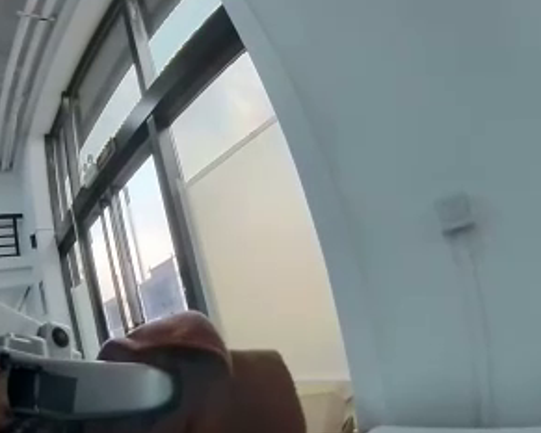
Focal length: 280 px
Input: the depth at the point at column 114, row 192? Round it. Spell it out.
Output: two hundred seventeen centimetres
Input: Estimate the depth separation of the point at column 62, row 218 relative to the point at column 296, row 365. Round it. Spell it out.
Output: one hundred seventy-six centimetres
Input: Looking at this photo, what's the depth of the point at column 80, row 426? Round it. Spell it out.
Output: ten centimetres
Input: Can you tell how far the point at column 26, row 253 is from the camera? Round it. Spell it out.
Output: three hundred twenty-seven centimetres
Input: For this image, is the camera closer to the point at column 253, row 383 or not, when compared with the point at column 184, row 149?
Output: yep
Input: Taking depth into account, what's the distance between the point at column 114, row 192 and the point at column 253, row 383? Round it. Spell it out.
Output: two hundred forty-three centimetres
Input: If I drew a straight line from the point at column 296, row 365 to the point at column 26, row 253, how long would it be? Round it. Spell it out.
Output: four hundred thirty-four centimetres
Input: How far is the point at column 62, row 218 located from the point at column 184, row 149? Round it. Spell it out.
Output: two hundred thirty-six centimetres
